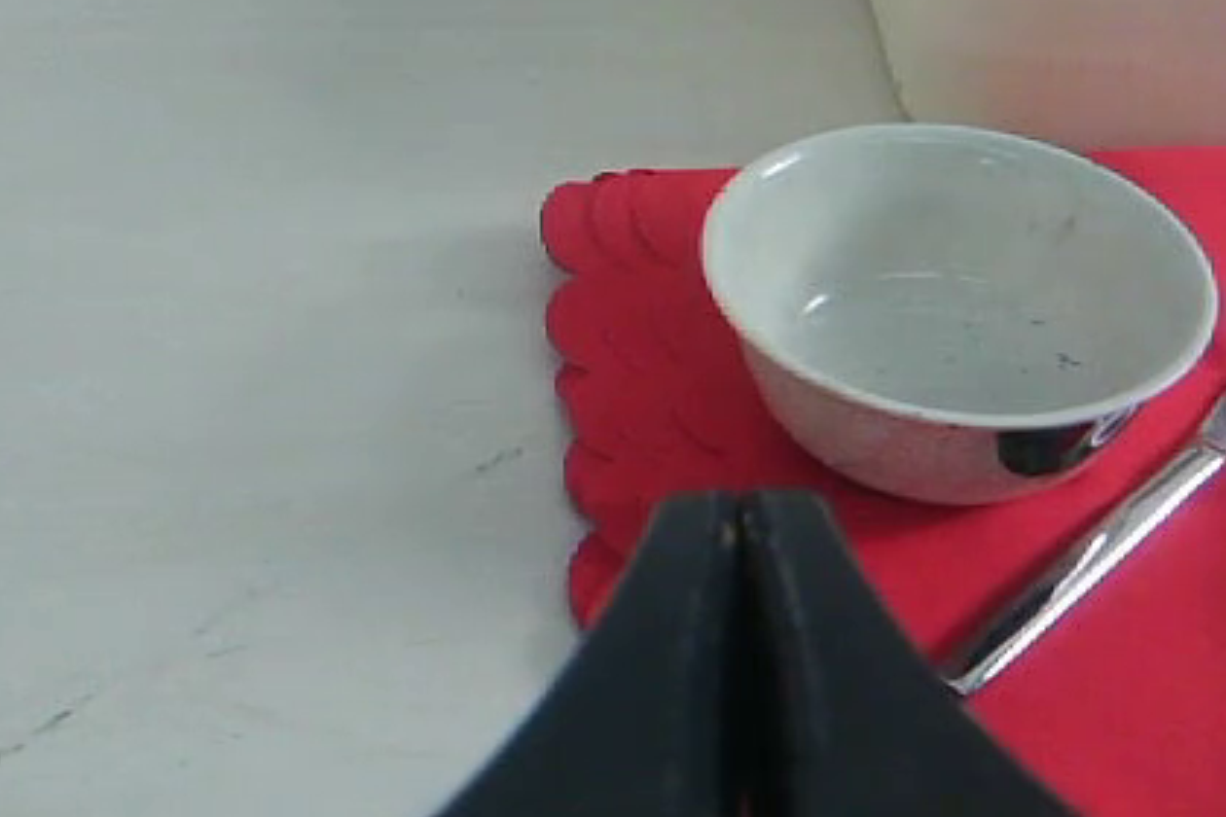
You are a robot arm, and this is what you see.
> The bowl — how wide is it in reality in m? Format: JSON
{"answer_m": 0.110}
